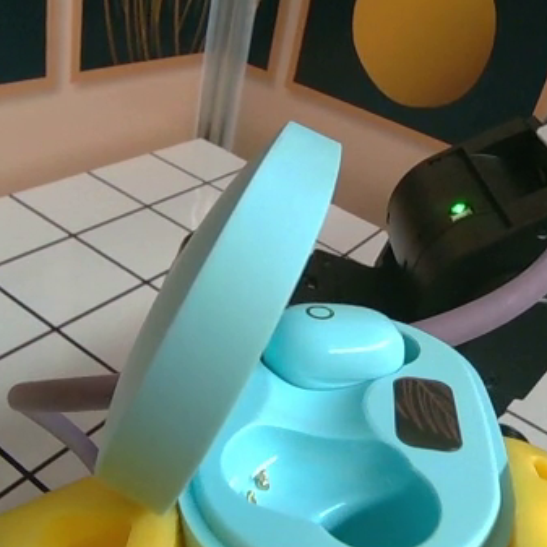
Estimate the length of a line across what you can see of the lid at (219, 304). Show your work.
Actual size ≈ 5.0 cm
Endpoints: (124, 492), (310, 129)
Size in the image = √((310 - 124)² + (492 - 129)²) = 408 px
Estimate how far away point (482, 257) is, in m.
0.194
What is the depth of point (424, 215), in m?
0.224
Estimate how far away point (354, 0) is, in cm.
77.7
